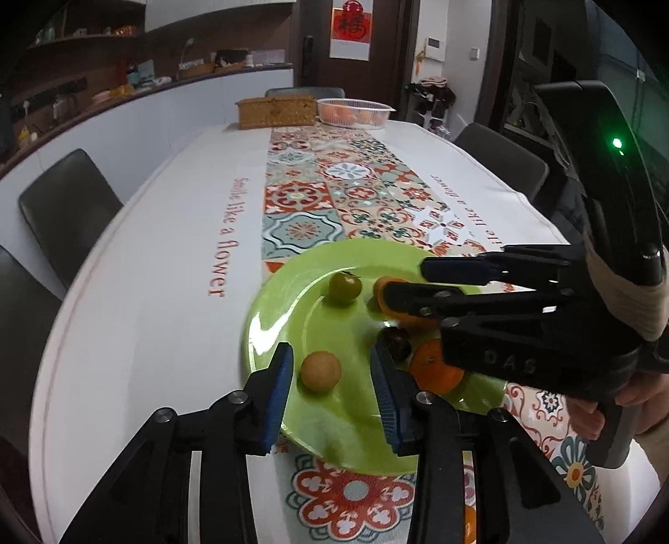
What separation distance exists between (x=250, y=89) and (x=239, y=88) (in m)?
0.073

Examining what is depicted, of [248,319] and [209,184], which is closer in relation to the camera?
[248,319]

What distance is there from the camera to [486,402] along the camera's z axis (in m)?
0.152

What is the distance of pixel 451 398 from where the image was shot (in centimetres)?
16.4

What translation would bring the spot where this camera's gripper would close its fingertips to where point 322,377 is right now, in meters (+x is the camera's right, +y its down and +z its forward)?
(-0.006, 0.025, 0.028)

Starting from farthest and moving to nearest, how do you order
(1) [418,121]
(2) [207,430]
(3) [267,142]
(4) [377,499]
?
(1) [418,121], (3) [267,142], (4) [377,499], (2) [207,430]

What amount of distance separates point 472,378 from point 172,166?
679 millimetres

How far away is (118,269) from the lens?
0.820ft

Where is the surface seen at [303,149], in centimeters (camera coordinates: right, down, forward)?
(-6.5, -31.0, 53.2)

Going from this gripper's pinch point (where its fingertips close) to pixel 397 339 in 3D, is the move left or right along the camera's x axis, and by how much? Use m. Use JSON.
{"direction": "right", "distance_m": 0.049}

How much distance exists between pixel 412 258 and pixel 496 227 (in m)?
0.225

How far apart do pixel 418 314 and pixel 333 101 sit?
959 millimetres

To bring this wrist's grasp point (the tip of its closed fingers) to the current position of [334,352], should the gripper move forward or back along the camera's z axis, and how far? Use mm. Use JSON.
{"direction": "forward", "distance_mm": 64}

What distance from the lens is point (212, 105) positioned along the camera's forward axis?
1.251 metres

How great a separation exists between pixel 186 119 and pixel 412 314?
1.885 metres

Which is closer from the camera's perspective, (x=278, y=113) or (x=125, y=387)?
(x=125, y=387)

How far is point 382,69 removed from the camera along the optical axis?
5.219 feet

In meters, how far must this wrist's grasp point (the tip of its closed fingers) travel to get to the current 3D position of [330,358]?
0.039

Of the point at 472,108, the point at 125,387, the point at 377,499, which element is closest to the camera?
the point at 377,499

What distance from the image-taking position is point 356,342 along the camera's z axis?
201mm

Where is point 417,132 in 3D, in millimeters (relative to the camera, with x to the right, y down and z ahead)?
(308, -544, 774)

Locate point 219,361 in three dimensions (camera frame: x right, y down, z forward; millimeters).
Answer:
(-91, 62, 187)

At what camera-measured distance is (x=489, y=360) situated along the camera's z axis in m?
0.076

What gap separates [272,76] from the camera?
1.224 m

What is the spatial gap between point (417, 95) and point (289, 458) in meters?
2.286

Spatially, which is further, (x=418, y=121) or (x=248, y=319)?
(x=418, y=121)

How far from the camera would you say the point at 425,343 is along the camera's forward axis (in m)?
0.169
